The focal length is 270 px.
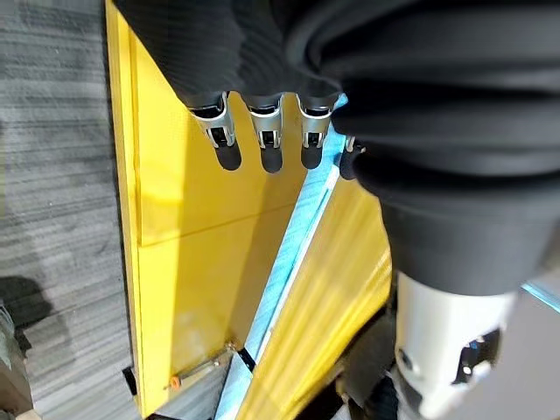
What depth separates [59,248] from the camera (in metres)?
0.580

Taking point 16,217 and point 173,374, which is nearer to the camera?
point 16,217

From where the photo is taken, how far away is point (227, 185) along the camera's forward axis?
0.519 metres

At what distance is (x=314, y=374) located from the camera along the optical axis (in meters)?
0.199

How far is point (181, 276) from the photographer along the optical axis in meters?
0.591

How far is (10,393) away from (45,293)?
0.201 metres

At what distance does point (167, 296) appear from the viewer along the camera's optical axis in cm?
60.4

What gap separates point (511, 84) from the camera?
0.130 ft

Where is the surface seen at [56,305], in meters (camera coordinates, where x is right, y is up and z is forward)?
(-0.547, -0.190, 0.654)

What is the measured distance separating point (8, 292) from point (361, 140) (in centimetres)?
78.7

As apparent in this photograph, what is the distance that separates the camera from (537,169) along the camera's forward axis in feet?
0.149

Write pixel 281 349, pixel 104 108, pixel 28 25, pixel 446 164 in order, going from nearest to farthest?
pixel 446 164
pixel 281 349
pixel 28 25
pixel 104 108

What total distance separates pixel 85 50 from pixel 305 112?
497mm

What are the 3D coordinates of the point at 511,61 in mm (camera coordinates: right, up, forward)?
(31, 23, 38)

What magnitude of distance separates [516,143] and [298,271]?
0.438 feet

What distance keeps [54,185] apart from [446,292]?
649 mm

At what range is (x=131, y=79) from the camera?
327mm

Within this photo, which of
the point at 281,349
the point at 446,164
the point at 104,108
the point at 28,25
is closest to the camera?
the point at 446,164

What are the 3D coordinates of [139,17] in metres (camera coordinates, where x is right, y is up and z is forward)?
(-0.032, 0.045, 0.059)

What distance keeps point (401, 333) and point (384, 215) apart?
0.143 ft

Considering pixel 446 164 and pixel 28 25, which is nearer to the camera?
pixel 446 164

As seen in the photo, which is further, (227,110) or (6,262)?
(6,262)

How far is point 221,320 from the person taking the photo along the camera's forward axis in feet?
2.792
